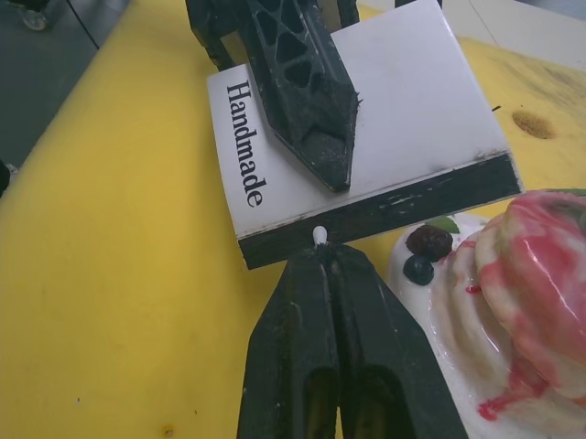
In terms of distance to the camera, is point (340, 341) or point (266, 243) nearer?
point (340, 341)

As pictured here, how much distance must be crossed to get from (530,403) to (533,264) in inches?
2.23

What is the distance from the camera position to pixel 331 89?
4.35 inches

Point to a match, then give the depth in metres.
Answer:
(320,236), 0.102 metres

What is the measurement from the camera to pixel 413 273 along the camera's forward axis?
0.169 m

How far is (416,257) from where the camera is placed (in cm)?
17.4

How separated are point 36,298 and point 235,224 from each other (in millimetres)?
80

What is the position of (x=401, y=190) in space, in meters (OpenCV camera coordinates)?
(0.034, -0.008, 0.113)

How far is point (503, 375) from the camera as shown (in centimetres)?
13.6

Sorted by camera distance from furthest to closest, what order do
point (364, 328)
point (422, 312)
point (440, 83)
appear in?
point (422, 312), point (440, 83), point (364, 328)

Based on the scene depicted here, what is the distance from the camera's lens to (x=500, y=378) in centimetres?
13.7

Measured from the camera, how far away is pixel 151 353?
13.1 centimetres

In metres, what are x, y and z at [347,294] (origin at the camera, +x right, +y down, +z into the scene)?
(0.011, 0.015, 0.071)

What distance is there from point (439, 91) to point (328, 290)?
0.076 meters

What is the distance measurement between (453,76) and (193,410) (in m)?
0.142

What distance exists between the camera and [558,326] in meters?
0.116

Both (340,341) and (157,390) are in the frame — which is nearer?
(340,341)

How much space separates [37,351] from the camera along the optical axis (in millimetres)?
120
